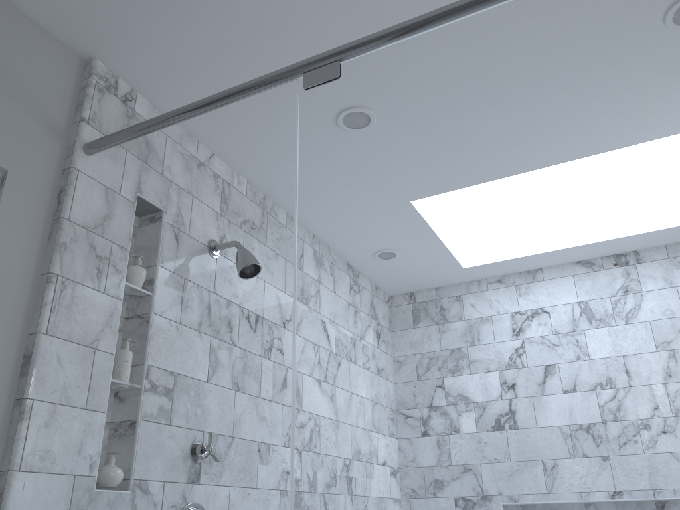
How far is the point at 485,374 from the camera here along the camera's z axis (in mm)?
5503

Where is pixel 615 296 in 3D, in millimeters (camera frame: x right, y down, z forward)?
(2550, 384, 5443)

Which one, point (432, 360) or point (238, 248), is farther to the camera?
point (432, 360)

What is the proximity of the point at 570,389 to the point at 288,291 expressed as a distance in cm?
265

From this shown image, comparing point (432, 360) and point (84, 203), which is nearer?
point (84, 203)

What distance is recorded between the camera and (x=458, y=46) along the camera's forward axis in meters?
5.34

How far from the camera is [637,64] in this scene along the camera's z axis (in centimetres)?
491

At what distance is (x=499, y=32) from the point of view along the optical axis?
17.1 feet

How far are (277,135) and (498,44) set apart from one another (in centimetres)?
222

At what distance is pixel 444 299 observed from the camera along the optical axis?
6.13 metres

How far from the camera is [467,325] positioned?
5.88m

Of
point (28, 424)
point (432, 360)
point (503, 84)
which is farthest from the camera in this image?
point (432, 360)

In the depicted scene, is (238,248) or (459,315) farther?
(459,315)

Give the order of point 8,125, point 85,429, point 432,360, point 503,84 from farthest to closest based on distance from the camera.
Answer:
point 432,360
point 503,84
point 85,429
point 8,125

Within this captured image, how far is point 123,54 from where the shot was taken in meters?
1.82

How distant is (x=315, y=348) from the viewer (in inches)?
210

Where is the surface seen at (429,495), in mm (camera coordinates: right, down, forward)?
(764, 2043, 4998)

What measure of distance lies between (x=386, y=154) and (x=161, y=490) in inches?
137

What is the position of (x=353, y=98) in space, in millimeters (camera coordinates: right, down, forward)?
(130, -1495, 5631)

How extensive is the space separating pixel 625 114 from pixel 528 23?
1147 mm

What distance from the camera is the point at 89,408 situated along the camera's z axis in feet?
14.2

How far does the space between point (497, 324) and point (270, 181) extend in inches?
104

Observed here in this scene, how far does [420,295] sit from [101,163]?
3.44 meters
